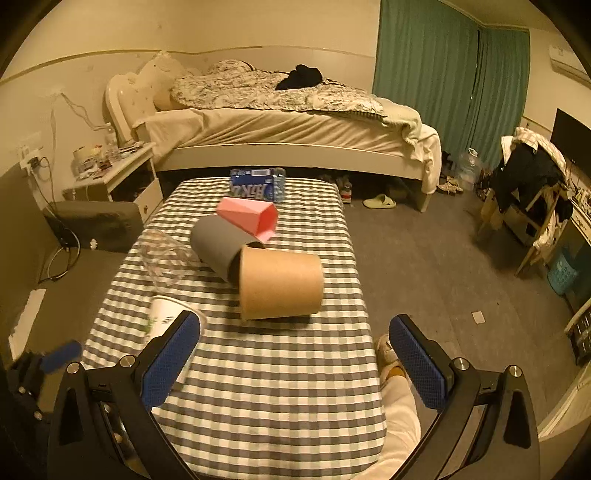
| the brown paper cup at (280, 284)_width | 9 centimetres |
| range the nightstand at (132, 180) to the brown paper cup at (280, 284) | 145 centimetres |
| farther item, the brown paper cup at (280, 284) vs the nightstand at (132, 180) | The nightstand |
